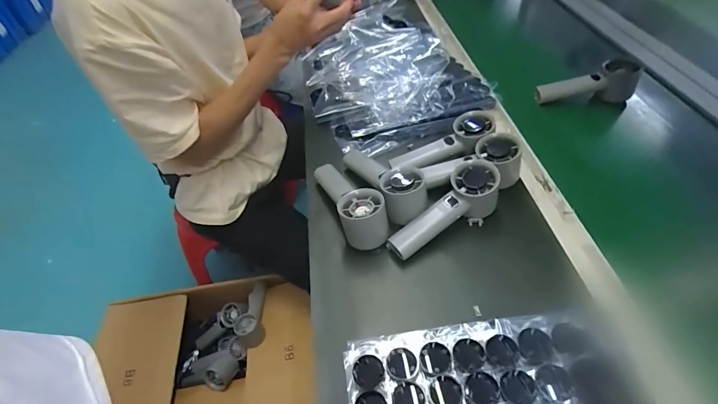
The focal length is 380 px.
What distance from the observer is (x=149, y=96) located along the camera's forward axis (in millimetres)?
577

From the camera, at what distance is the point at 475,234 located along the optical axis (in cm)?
49.5

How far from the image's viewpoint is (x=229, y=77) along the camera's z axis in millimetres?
719

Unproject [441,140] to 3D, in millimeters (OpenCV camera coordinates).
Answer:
(119, -88, 542)

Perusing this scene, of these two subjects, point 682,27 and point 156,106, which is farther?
point 682,27

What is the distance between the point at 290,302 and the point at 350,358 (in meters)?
0.576

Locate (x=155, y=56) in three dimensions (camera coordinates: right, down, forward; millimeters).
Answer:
(-295, -211, 543)

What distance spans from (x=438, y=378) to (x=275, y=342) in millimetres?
608

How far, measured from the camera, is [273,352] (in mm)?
854

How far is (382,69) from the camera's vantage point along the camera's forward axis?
2.421 feet

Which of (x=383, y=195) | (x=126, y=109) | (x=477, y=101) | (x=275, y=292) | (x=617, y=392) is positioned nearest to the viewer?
(x=617, y=392)

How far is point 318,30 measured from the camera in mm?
624

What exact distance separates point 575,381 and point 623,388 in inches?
1.77

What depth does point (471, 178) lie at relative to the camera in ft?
1.555

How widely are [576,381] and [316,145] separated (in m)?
0.486

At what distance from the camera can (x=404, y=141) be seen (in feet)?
2.016

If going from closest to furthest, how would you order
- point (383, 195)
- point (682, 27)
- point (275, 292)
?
point (383, 195) < point (275, 292) < point (682, 27)

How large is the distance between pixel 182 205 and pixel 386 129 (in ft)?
1.625

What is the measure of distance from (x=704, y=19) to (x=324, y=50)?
107.9 centimetres

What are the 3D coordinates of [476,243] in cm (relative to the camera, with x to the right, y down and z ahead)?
(15.5, 5.5, 49.8)

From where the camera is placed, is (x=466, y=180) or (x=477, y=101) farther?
(x=477, y=101)

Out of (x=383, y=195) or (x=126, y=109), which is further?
(x=126, y=109)

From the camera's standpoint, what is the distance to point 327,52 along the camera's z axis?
837mm
